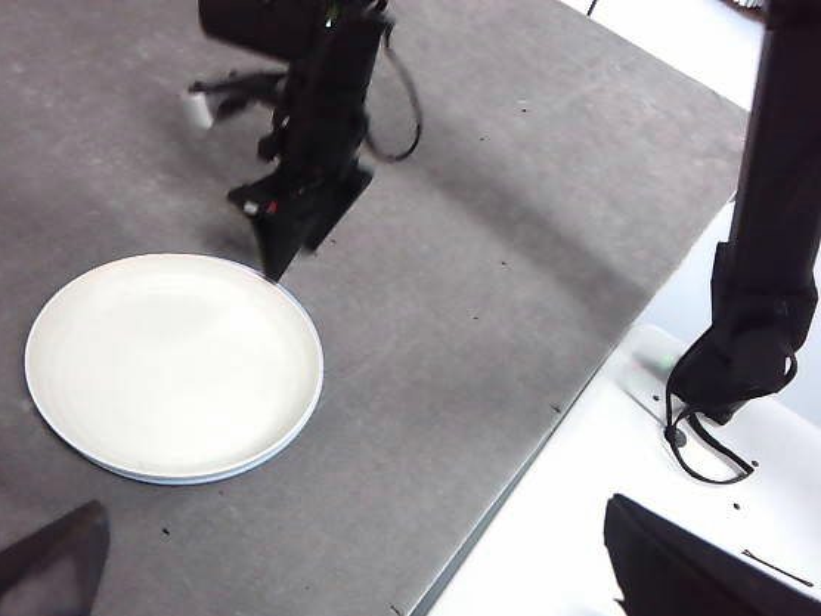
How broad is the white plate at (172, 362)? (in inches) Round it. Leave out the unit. 8
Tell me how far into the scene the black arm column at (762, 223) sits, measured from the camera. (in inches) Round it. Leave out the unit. 19
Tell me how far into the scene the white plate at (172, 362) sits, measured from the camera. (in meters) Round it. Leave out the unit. 0.51
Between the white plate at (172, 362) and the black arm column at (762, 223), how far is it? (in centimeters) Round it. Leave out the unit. 44
